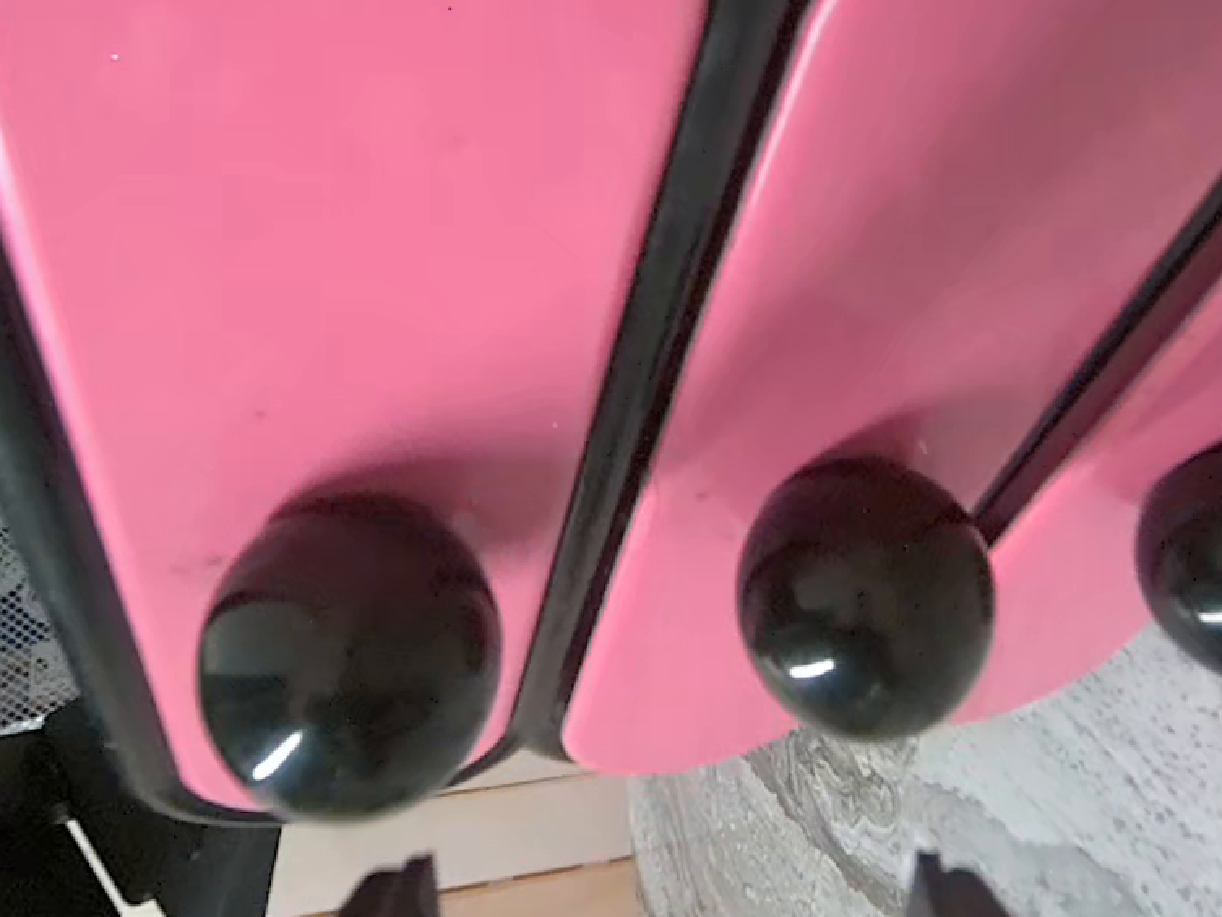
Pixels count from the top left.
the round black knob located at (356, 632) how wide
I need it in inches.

1.1 in

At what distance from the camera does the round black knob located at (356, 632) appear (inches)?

4.2 in

